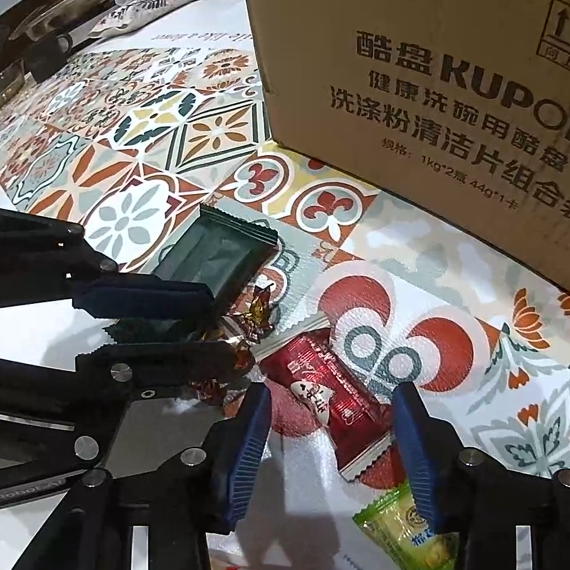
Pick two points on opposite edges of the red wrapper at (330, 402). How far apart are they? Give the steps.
Physical size ≈ 6.3 cm
Edges: (286, 332), (370, 465)
Apparent size = √((370 - 286)² + (465 - 332)²) = 157 px
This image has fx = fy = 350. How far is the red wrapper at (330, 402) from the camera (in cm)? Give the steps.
Depth = focal length · physical size / apparent size = 350 · 6.3 / 157 = 14.0 cm
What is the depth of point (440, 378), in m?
0.145
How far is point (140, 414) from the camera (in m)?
0.141
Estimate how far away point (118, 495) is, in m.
0.062
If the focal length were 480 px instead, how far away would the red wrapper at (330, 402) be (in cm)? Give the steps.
Depth = focal length · physical size / apparent size = 480 · 6.3 / 157 = 19.3 cm
